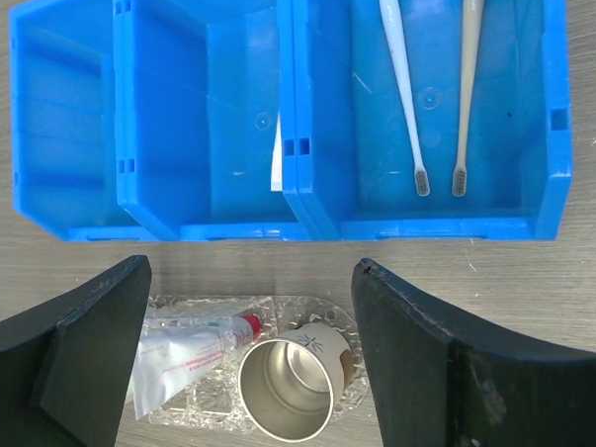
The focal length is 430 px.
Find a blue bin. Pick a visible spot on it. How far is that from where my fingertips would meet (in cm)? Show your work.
Where the fingertips would meet: at (247, 267), depth ≈ 14.9 cm
Blue bin: at (349, 160), depth ≈ 35.8 cm
Forward = object depth − fingertip depth = 35.8 − 14.9 = 20.9 cm
Right of the fingertips ≈ 8.1 cm
Down from the fingertips ≈ -6.3 cm
Total distance = √(forward² + right² + down²) = √(20.9² + 8.1² + (-6.3)²) = 23.3 cm
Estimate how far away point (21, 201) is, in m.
0.422
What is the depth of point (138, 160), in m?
0.354
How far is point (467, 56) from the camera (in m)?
0.329
